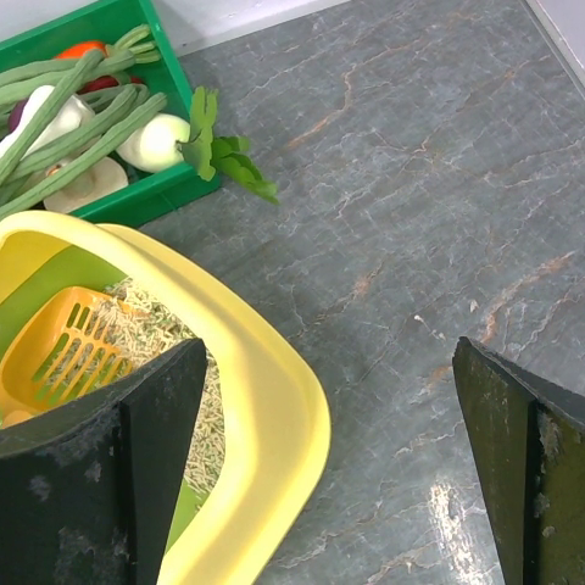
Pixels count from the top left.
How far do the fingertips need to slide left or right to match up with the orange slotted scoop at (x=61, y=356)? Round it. It comes to 19 cm to the left.
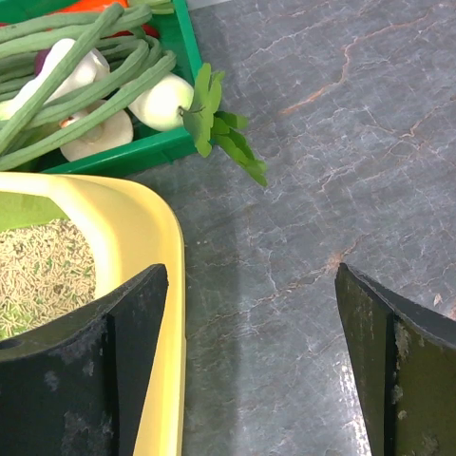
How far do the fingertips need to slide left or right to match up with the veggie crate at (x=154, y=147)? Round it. It comes to 9 cm to the left.
